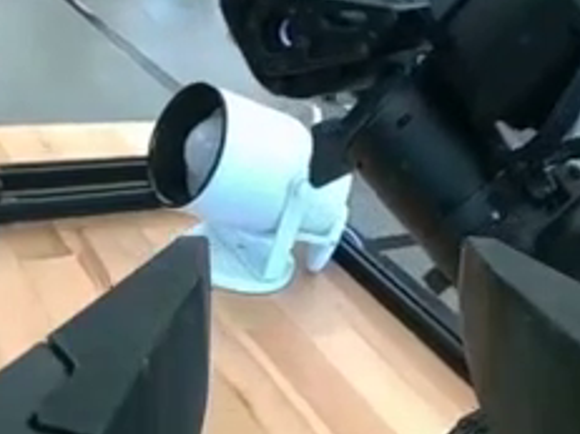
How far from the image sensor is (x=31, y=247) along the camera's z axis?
0.69m

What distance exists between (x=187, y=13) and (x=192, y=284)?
4359 mm

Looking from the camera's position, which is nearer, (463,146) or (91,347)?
(91,347)

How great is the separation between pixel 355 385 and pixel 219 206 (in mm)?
173

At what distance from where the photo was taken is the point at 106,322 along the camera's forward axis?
0.262 ft

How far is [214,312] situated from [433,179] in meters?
0.38

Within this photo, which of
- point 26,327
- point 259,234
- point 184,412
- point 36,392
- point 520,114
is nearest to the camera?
point 36,392

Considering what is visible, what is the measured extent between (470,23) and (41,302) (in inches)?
17.13

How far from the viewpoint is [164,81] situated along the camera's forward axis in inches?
133.30

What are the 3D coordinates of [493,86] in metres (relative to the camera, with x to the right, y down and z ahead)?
(0.079, -0.052, 0.319)

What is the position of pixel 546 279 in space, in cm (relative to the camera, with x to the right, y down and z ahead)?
(2.9, 0.7, 9.3)

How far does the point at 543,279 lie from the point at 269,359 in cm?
56.5

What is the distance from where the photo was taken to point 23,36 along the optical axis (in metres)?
3.41

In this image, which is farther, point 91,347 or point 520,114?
point 520,114

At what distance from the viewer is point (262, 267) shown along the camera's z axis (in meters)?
0.71

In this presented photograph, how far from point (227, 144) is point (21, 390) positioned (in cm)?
55.6

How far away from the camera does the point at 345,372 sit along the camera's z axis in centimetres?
65.8

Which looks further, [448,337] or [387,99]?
[448,337]

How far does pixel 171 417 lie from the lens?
0.270 ft

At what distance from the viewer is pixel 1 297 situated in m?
0.63

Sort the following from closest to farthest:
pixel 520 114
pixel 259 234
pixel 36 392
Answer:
pixel 36 392 < pixel 520 114 < pixel 259 234

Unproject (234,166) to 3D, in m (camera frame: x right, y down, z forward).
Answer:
(-0.043, -0.039, 0.626)

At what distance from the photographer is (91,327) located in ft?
0.26
